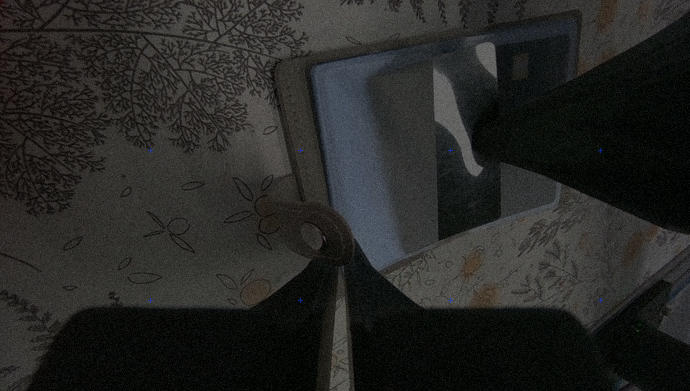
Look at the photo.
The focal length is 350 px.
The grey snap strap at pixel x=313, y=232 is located 29 mm from the end effector's fingertips.
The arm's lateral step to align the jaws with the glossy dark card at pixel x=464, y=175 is 57 mm right.
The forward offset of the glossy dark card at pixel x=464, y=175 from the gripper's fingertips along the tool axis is 33 mm.
